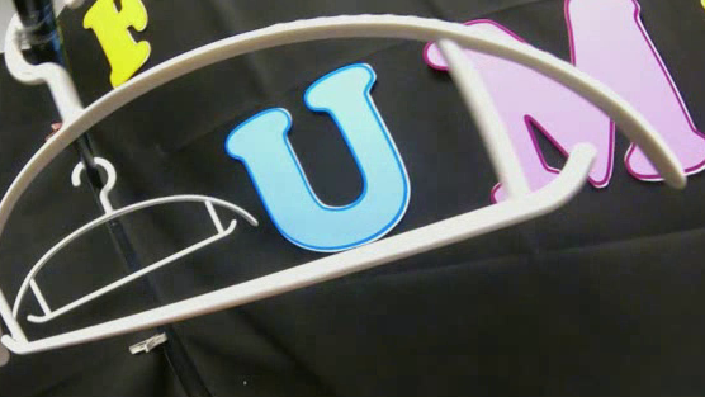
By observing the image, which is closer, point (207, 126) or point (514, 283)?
point (514, 283)

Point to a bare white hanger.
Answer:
(310, 272)

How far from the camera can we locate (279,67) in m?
0.647

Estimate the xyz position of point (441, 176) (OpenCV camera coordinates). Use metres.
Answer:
(0.132, -0.037, 0.580)

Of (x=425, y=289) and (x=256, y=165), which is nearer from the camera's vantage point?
(x=425, y=289)

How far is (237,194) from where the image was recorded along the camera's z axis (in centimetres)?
74.0

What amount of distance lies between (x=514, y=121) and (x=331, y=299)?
456mm

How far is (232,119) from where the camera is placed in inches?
27.86

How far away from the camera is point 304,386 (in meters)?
0.769

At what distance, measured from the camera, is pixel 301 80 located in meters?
0.637

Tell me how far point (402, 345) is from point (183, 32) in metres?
0.790

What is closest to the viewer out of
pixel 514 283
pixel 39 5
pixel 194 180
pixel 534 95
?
pixel 39 5

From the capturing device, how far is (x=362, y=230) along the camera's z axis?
25.58 inches

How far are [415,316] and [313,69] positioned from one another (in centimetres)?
47.7

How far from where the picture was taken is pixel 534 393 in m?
0.568

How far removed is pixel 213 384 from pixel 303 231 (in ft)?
1.841

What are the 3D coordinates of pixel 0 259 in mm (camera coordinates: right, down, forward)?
(-791, 128, 653)

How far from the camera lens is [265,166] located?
70.1 cm
